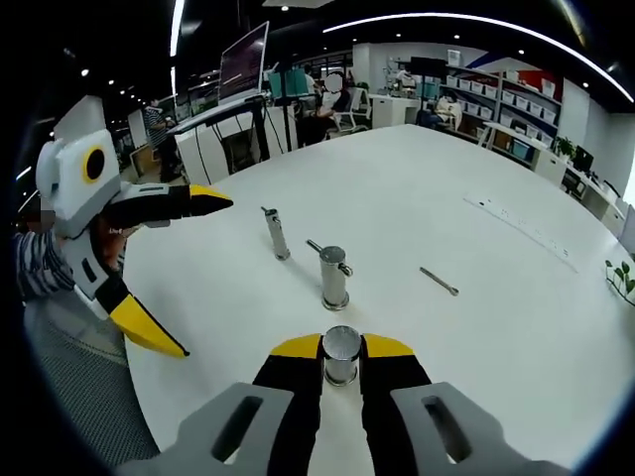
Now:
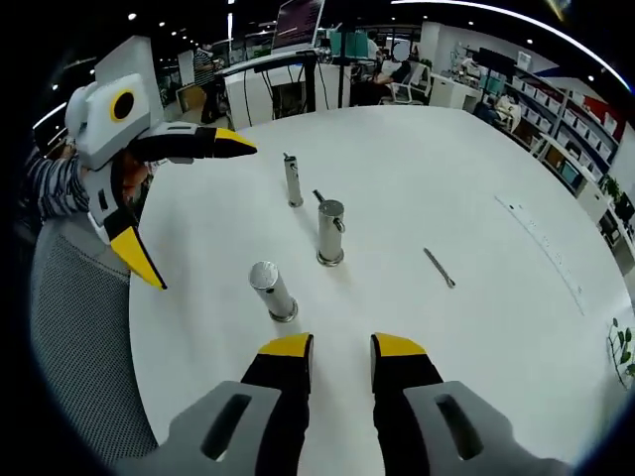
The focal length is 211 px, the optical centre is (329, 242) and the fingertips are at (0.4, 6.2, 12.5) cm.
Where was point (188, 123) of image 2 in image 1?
[158, 184]
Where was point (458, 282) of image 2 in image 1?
[459, 288]
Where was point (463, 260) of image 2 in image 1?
[458, 267]
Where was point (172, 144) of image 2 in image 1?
[146, 206]
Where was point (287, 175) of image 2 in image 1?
[270, 228]
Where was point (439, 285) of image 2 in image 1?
[443, 297]
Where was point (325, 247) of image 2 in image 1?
[330, 293]
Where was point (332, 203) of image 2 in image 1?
[332, 250]
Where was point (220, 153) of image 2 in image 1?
[197, 210]
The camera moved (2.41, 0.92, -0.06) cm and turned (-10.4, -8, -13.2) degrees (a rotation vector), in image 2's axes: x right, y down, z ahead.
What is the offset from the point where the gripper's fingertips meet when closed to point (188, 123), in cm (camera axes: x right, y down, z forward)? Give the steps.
Match in image 1: (158, 184)
Lens distortion: too large to triangulate
Depth by eye ≈ 15.9 cm
Right of the camera ≈ -15.1 cm
Down from the camera ≈ -12.7 cm
From the fingertips = (right, down, depth) − fingertips = (-15.1, -12.7, 15.9) − (0.4, 6.2, 12.5) = (-15.5, -18.9, 3.4) cm
Is that point where the fingertips would close? no
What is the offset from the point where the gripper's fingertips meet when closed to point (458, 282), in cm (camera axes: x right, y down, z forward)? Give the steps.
Match in image 1: (459, 288)
Lens distortion: large, but it has little effect on this depth
Without the rotation = (459, 288) rotated by (10.4, 8, 13.2) degrees = (487, 285)
Shift in x = 487 − 458 = 29 px
Pixels from centre = 487 − 329 = 158 px
Depth = (focal length × move right − pixels from centre × move ahead) / shift = (211 × 2.41 − 158 × (-0.06)) / 29 = (508.51 − (-9.48)) / 29 = 517.99 / 29 = 17.9 cm
Right of the camera ≈ 12.9 cm
Down from the camera ≈ 3.9 cm
From the fingertips = (right, down, depth) − fingertips = (12.9, 3.9, 17.9) − (0.4, 6.2, 12.5) = (12.5, -2.3, 5.4) cm
Is that point where the fingertips would close? no
